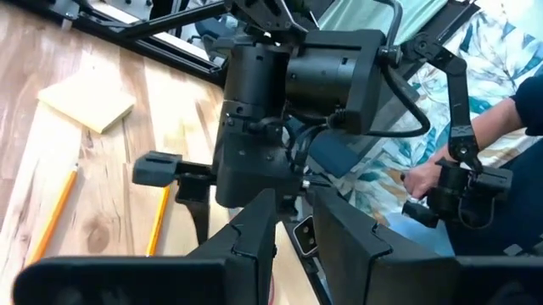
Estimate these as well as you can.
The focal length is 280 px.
Question: Up or down in the image to point at the orange pencil @ (47, 232)? Tell me briefly.
Answer: Down.

Question: Looking at the image, is the orange pencil @ (47, 232) situated on the gripper's left or right? Tell me briefly.
Answer: Left for the orange pencil @ (47, 232).

Question: What's the depth to the orange pencil @ (47, 232)? Use cm. Tell me briefly.
Answer: I'd say 22.7 cm.

